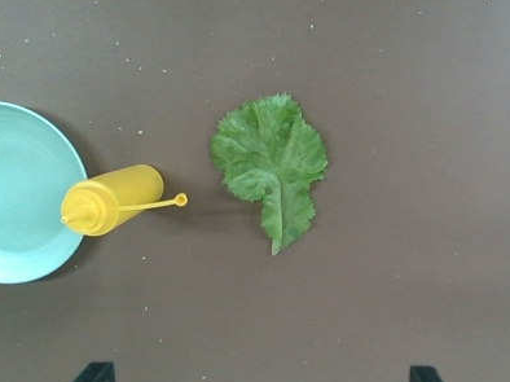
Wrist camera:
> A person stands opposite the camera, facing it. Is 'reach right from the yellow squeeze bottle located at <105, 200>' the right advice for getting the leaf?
No
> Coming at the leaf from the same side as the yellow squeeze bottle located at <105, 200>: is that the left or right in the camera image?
Left
